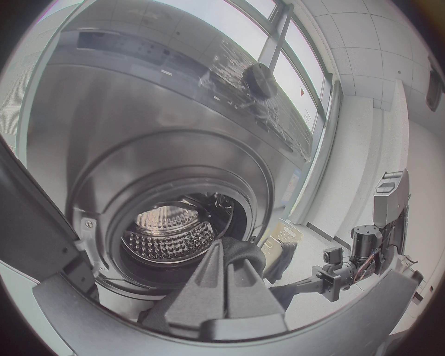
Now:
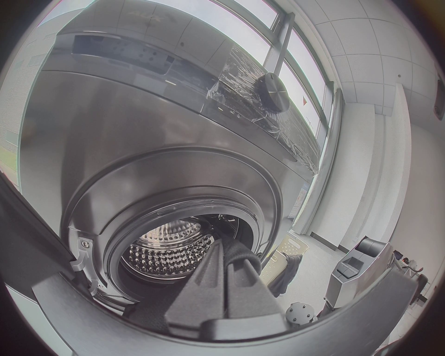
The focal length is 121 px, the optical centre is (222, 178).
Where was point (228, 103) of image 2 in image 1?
[218, 90]
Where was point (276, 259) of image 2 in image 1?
[271, 246]
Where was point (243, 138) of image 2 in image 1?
[233, 122]
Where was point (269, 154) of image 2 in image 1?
[259, 138]
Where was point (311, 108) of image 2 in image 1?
[308, 99]
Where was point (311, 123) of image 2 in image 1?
[309, 114]
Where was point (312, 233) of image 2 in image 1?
[308, 223]
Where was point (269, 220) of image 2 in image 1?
[262, 204]
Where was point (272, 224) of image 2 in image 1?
[265, 208]
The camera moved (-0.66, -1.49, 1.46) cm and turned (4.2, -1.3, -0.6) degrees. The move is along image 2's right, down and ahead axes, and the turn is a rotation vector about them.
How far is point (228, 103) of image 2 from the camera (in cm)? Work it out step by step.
Same point in image 1: (218, 90)
Lens distortion: too large to triangulate
Estimated depth ≈ 11.8 cm
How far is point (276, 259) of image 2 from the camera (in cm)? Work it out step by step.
Same point in image 1: (271, 246)
Lens distortion: too large to triangulate
Estimated depth ≈ 53.8 cm
